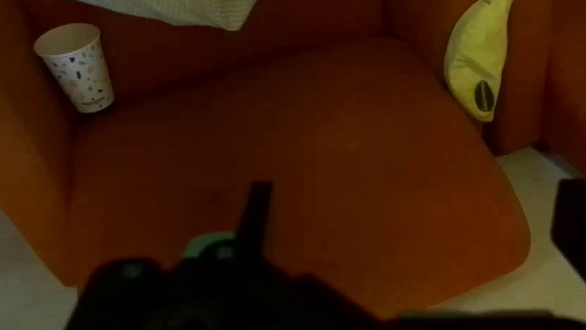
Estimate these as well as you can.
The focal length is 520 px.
(1) nearer the camera? the spot at (254,59) or the spot at (466,245)
Reply in plain English.
Solution: The spot at (466,245) is nearer the lens.
(2) Which lies at a shorter distance from the camera: the spot at (309,17) or the spot at (454,215)? Reply in plain English.
Solution: The spot at (454,215) is the nearer one.
(3) What's the distance from my viewpoint to the spot at (301,268) (inches)? Roughly is fine. Reply in plain English.
Solution: I'd say 25 inches.
(4) Kindly provide the distance between the spot at (254,59) and the spot at (355,242). (Unit: inches) Roughly is fine. Reply in plain English.
Solution: About 15 inches apart.
(5) At what distance from the camera does the spot at (41,279) appear (inches)? Roughly is fine. Reply in plain English.
Solution: Its depth is about 34 inches.
